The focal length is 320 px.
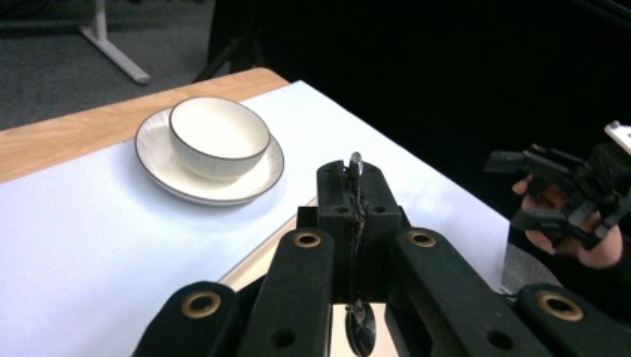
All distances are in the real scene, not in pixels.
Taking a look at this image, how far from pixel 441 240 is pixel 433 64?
1096 mm

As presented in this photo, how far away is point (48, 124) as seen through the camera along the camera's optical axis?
0.405m

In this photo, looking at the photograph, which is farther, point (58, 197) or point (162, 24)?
point (162, 24)

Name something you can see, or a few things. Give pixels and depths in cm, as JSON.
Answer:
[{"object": "spoon", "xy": [357, 246], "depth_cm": 8.2}]

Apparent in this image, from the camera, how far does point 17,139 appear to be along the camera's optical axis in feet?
1.229

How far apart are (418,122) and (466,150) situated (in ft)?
0.607

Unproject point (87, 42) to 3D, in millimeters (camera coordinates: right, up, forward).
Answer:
(-1161, 695, 1628)

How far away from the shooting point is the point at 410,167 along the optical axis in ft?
1.990

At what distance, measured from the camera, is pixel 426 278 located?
0.061m

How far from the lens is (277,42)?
57.60 inches

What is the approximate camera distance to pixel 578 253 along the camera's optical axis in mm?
379

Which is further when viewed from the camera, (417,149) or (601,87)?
(417,149)

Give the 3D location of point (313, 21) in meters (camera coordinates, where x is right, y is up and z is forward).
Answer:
(-0.009, 0.634, 1.298)

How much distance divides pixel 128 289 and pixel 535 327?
12.40 inches

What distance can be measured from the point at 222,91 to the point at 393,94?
0.729 meters

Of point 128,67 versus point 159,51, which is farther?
point 159,51

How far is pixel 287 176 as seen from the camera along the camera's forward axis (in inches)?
18.44

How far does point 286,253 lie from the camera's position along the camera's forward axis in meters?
0.069
